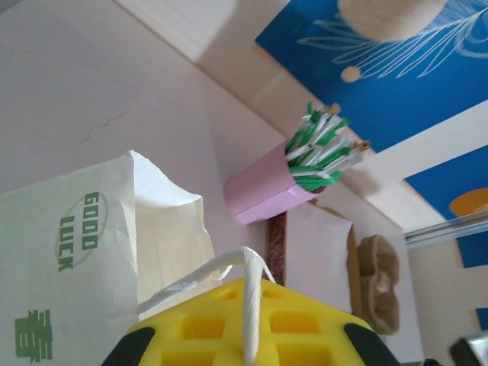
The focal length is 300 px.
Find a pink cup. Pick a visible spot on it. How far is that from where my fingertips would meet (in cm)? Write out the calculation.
Where the fingertips would meet: at (249, 294), depth ≈ 9.4 cm
Pink cup: at (263, 191), depth ≈ 48.2 cm
Forward = object depth − fingertip depth = 48.2 − 9.4 = 38.8 cm
Right of the fingertips ≈ 2.9 cm
Down from the fingertips ≈ -2.1 cm
Total distance = √(forward² + right² + down²) = √(38.8² + 2.9² + (-2.1)²) = 39.0 cm
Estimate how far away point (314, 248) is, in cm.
59.8
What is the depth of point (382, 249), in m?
0.698
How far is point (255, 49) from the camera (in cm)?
60.0
